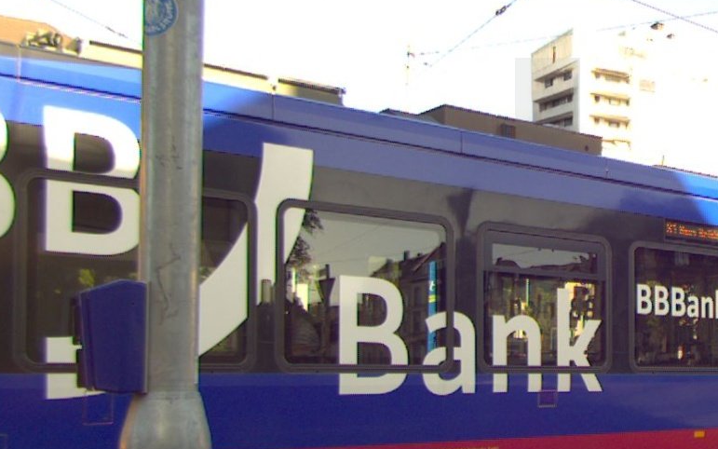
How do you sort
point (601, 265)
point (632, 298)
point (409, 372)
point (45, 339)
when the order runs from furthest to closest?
point (601, 265), point (632, 298), point (409, 372), point (45, 339)

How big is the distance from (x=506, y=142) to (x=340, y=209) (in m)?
1.75

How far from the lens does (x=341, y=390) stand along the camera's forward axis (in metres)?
7.36

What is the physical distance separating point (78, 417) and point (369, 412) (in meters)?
2.11

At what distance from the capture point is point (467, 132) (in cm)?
816

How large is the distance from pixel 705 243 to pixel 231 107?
508 centimetres

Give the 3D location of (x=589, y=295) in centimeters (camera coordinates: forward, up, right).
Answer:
(859, -63, 218)

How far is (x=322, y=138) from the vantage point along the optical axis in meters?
7.54

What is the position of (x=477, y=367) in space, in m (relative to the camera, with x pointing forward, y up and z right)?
(7.94, -1.18, 1.02)

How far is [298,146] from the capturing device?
7.45m

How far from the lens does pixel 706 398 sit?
30.1 ft

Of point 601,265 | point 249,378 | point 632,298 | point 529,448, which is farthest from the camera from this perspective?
point 601,265

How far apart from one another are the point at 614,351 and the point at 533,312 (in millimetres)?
975

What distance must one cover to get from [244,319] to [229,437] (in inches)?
33.1

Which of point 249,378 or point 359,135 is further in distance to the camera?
point 359,135

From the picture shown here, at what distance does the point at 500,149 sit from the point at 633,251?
185 centimetres

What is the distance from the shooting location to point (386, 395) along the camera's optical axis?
7.52 meters

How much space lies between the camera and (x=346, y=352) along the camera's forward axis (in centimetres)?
752

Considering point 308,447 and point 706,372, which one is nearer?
point 308,447

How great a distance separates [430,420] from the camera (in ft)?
25.3

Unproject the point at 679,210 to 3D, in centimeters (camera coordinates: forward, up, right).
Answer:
(923, 18, 330)

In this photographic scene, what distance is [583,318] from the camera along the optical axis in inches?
336

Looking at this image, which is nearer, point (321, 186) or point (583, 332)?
point (321, 186)
